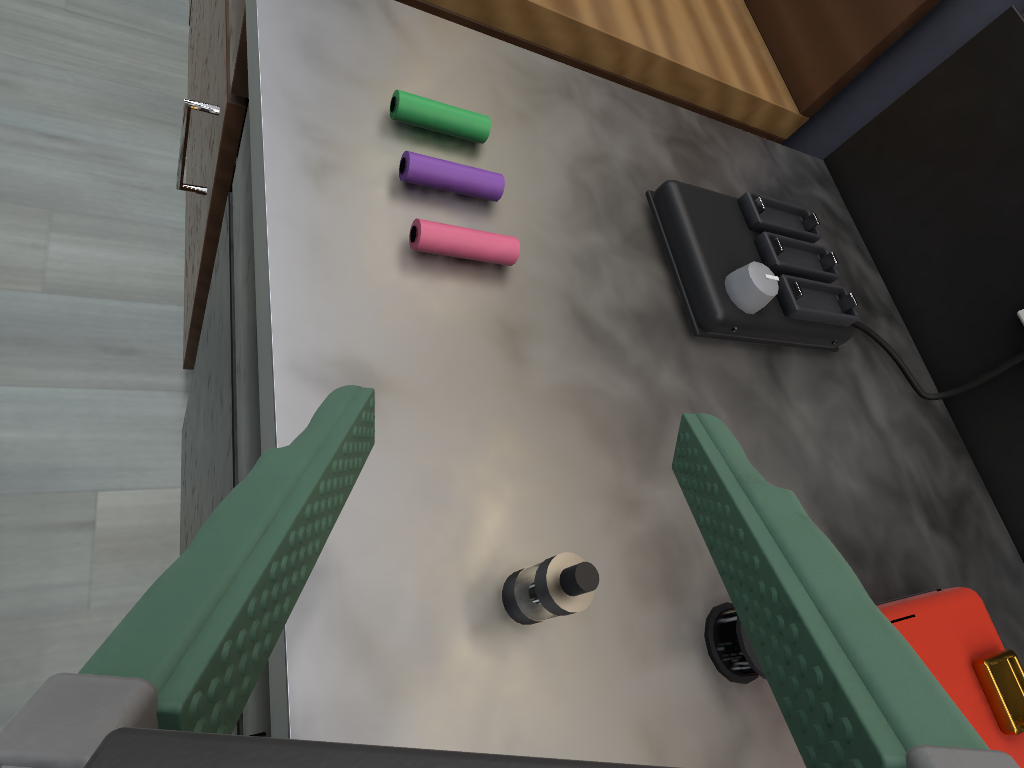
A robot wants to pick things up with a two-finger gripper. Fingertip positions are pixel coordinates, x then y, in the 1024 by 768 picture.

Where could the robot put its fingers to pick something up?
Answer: [[529, 538], [562, 644]]

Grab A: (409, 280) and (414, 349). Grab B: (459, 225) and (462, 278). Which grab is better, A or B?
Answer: B

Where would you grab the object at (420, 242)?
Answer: [[395, 228], [521, 272]]

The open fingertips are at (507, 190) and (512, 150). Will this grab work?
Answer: No

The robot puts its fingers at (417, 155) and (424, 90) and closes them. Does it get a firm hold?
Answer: Yes

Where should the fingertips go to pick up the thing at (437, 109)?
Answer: [[374, 102], [494, 140]]

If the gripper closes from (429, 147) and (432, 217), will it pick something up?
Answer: Yes

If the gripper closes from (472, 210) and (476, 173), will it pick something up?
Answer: Yes

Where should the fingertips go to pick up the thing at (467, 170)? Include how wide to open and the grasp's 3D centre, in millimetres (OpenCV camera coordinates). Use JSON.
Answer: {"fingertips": [[441, 216], [455, 158]], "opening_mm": 54, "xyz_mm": [-39, -123, 388]}

